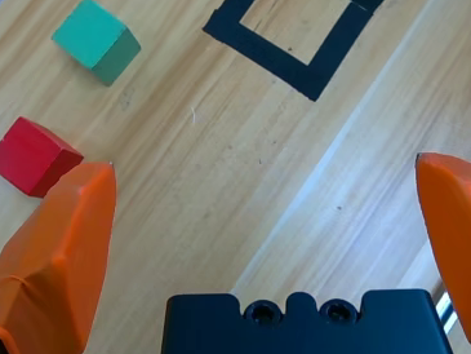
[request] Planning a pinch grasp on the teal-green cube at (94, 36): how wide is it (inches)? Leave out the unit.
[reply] 2.1
